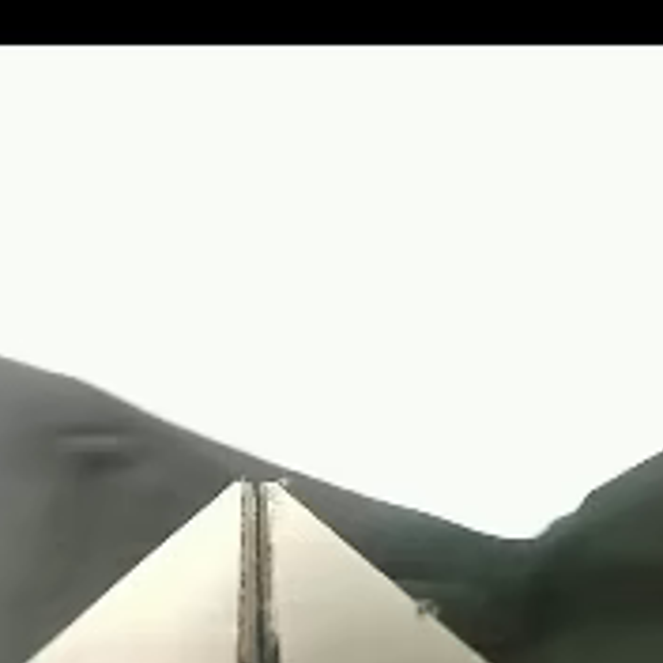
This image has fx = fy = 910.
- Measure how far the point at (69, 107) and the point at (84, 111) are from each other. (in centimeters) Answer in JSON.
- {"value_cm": 0.7}
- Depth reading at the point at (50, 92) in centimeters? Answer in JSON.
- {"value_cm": 41.1}
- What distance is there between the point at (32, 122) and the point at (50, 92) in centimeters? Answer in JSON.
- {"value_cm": 1.6}
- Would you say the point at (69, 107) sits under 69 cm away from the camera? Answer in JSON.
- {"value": true}
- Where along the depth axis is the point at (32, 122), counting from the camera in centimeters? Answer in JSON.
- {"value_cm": 41.1}
